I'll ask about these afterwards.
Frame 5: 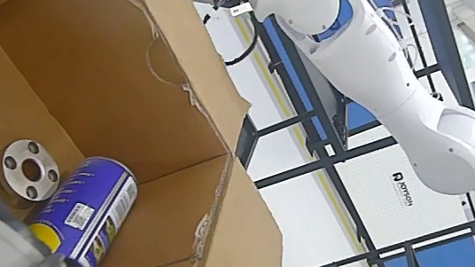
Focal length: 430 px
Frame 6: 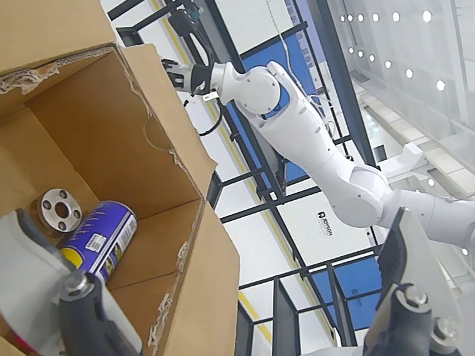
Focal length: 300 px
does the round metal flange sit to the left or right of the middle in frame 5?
Left.

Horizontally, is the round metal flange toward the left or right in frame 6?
Left.

